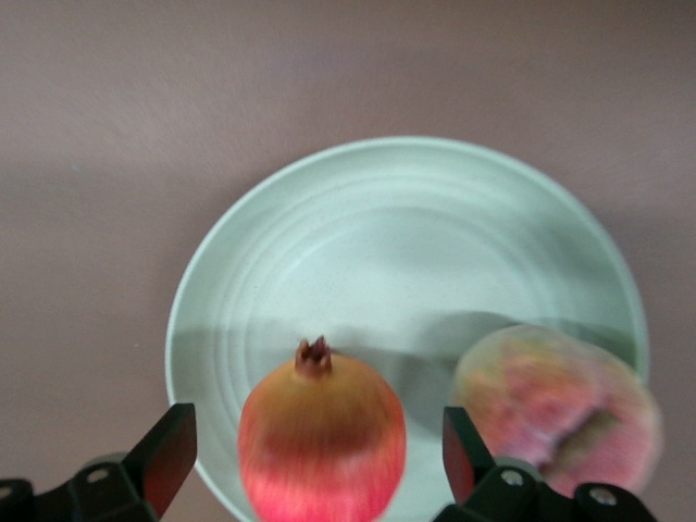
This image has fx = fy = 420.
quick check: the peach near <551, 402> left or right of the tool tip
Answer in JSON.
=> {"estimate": "right"}
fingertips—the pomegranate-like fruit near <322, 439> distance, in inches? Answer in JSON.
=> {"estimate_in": 0.4}
